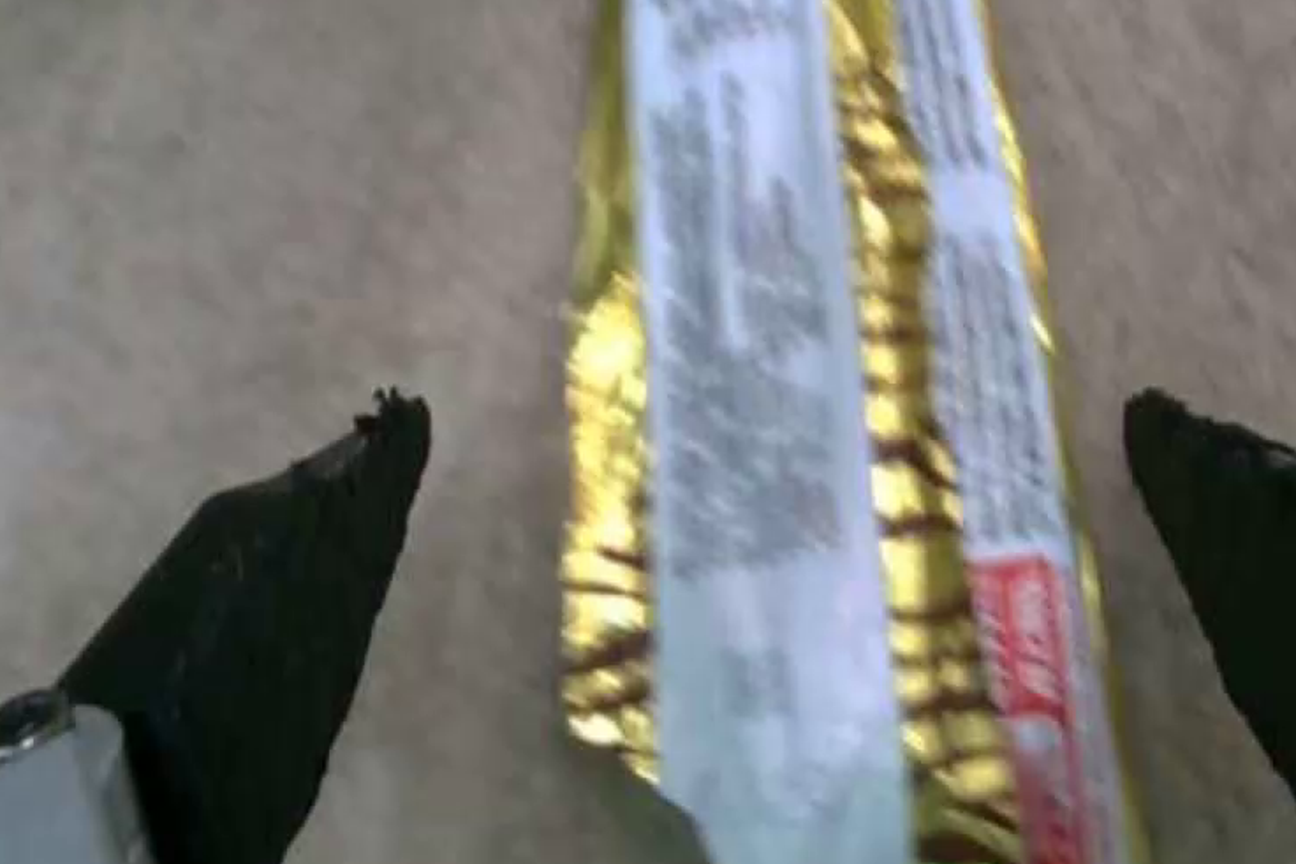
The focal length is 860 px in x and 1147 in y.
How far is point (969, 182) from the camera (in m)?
0.134
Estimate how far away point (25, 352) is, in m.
0.189
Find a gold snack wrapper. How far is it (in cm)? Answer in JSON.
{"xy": [835, 616], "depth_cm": 11.3}
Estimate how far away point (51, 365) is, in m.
0.186
